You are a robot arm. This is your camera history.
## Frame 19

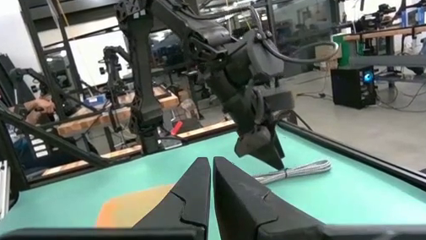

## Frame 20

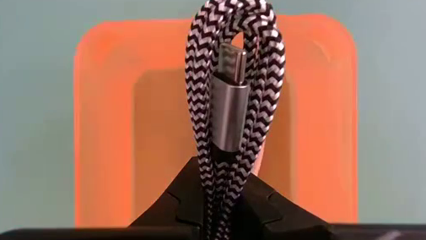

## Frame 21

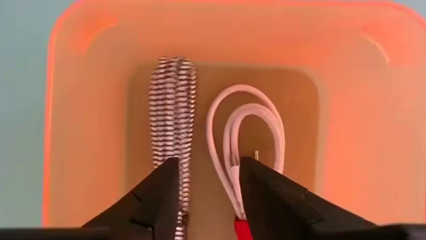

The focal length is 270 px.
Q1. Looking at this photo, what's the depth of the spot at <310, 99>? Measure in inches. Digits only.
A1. 5.7

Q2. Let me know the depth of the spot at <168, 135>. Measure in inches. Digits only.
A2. 5.4

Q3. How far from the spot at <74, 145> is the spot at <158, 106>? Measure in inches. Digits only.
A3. 2.0

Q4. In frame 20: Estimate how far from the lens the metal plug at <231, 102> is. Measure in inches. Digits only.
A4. 2.6

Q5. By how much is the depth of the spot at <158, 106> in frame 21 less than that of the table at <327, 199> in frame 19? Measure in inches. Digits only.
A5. 10.8

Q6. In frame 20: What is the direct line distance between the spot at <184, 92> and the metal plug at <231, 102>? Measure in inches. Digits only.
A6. 4.2

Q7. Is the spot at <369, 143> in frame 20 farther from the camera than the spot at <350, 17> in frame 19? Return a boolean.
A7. False

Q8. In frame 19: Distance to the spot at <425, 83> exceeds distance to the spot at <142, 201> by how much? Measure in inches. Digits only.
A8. 111.4

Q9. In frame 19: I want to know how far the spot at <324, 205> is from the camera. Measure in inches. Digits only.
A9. 15.9

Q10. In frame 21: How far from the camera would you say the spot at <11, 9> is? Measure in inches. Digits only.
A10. 5.5

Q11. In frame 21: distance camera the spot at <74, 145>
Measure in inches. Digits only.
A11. 5.6

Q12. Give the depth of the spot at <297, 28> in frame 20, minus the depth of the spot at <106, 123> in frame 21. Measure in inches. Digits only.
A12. 1.2

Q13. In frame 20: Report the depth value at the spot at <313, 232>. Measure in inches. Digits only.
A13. 1.7

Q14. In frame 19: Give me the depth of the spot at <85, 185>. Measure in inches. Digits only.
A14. 24.8

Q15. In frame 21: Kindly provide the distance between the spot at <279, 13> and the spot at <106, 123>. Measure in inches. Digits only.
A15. 4.2

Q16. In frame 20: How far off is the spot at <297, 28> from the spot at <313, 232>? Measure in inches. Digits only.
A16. 6.1

